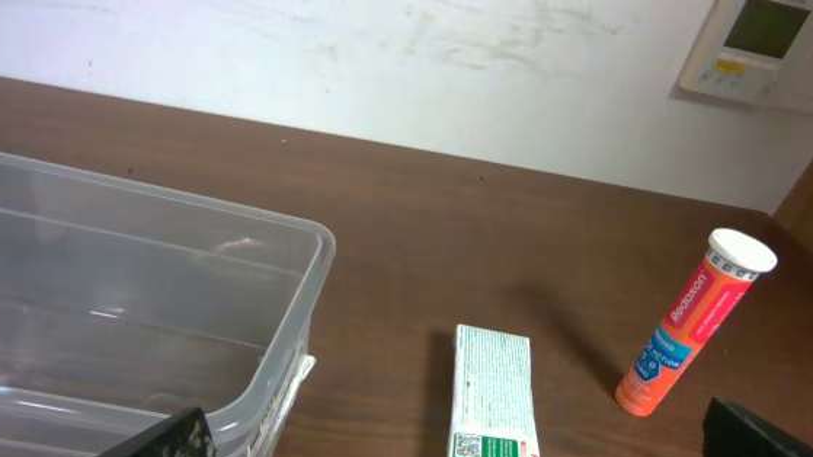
Query: need to line the fingers up with the orange tube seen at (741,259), which way, left or right?
[A] left
[B] right
Result: [B] right
Query: Relative to the hand, does the container seen at (149,284) fall on the left or right?
[A] right
[B] left
Result: [B] left
Query: How much distance separates the camera from the container seen at (149,284)?
[A] 0.155 m
[B] 0.274 m
Result: [B] 0.274 m
Query: How far forward must the end effector still travel before its fingertips draw level with the orange tube?
[A] 0.310 m
[B] 0.073 m
[C] 0.150 m
[D] 0.035 m
Result: [C] 0.150 m
